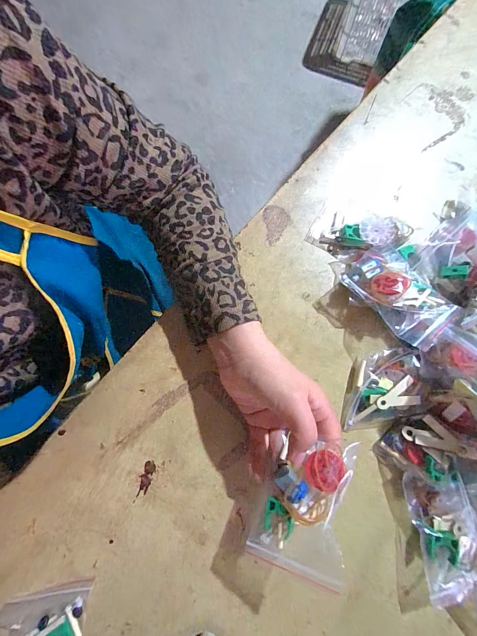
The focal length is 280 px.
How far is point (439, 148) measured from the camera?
15.06 inches

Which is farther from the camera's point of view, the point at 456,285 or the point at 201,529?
the point at 456,285

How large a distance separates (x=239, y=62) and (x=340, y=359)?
1.51 meters

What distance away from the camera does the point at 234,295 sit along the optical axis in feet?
0.89

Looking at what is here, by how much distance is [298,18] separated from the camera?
130.1 centimetres

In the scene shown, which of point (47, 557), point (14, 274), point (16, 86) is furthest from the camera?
point (47, 557)

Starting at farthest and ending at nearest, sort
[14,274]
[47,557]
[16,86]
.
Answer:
[47,557] > [14,274] > [16,86]

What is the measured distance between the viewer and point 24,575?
28.2 centimetres

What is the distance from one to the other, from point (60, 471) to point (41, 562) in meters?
0.09

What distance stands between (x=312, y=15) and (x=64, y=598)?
2057 mm

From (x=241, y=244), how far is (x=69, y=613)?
41.6 centimetres

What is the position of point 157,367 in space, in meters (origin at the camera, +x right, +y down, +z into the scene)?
(-0.094, 0.057, 0.323)

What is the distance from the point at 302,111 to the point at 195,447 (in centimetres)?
143.7

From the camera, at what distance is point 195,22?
4.285 ft

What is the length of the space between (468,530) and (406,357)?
17.1cm

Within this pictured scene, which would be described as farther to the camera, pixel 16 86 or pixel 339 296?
pixel 339 296

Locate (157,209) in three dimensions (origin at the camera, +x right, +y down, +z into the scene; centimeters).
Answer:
(-8.4, -11.3, 29.0)

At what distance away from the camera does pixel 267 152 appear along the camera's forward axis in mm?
1205

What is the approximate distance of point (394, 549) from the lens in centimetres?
29.1

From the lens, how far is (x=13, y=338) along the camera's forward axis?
0.23m

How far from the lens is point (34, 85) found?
164 millimetres

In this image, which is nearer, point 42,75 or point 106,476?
point 42,75

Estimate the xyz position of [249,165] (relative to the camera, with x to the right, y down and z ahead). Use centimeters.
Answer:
(4.4, -64.4, 117.9)
